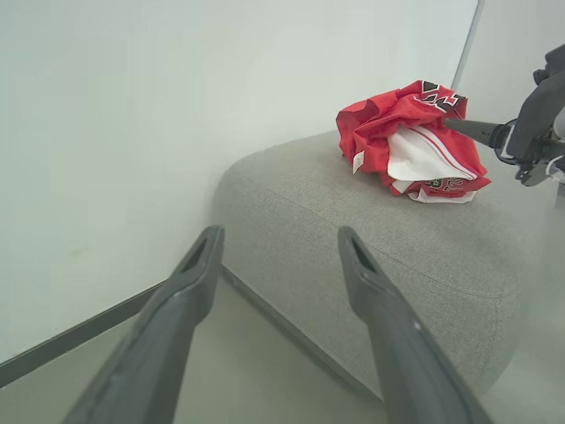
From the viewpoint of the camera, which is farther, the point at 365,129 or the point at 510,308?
the point at 365,129

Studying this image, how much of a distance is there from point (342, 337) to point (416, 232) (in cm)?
20.4

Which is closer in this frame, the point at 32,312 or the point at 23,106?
the point at 23,106

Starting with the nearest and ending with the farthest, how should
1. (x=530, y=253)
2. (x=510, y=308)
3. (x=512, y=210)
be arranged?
(x=510, y=308), (x=530, y=253), (x=512, y=210)

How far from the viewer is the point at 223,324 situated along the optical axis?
66.4cm

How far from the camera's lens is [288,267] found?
499mm

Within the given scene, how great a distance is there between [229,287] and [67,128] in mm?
498

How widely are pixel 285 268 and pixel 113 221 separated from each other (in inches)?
13.45

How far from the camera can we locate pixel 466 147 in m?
0.451

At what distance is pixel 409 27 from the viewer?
3.264 ft

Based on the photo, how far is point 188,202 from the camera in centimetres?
65.5

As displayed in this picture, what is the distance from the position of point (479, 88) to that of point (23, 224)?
5.446 ft

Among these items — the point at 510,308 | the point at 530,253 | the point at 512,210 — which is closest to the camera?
the point at 510,308

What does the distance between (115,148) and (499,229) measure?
63.3cm

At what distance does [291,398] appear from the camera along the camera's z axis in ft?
1.764

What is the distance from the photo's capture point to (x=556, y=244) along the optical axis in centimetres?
100.8

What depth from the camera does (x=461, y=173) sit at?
1.415 ft

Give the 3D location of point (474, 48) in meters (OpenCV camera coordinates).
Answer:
(0.841, -0.716, 1.266)

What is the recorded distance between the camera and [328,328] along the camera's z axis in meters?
0.475

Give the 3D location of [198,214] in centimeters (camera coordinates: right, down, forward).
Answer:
(-20.2, 0.7, 69.3)

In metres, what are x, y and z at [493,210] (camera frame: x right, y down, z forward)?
(0.344, -0.002, 0.467)

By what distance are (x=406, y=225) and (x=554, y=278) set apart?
831 mm

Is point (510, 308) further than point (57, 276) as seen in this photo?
No
